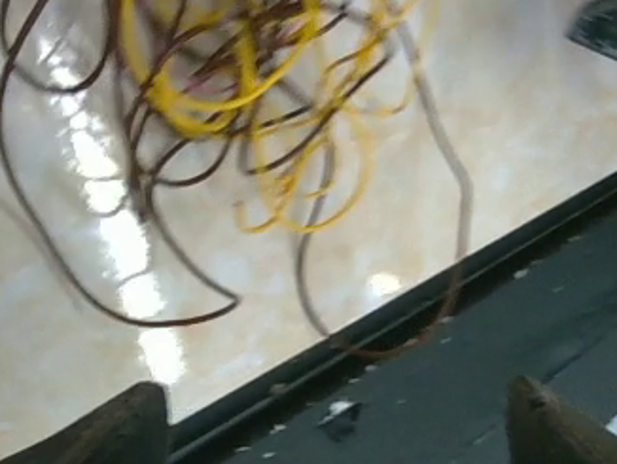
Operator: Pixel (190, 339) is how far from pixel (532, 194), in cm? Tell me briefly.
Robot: The straight-line distance between pixel (532, 194) and pixel (190, 339) is 18.9 centimetres.
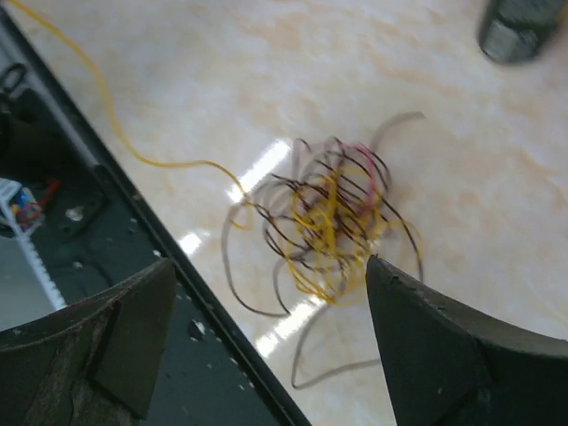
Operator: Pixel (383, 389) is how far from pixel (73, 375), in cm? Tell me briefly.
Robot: The straight-line distance between pixel (73, 375) and pixel (383, 389) is 25.7 centimetres.
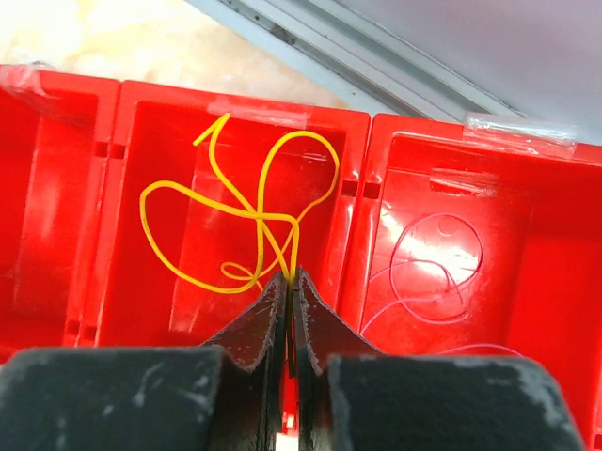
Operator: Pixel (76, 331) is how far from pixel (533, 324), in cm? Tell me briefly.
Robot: The straight-line distance between pixel (533, 324) and pixel (76, 331) is 24.1 centimetres.
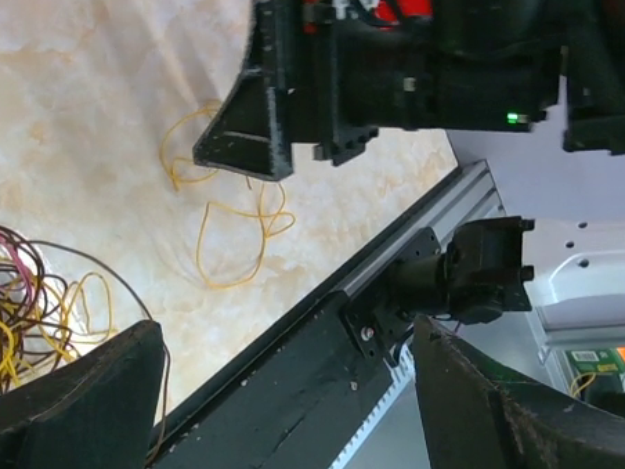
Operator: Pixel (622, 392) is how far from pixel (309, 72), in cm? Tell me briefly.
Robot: The straight-line distance between pixel (309, 72) and pixel (622, 392) is 85.0 centimetres.
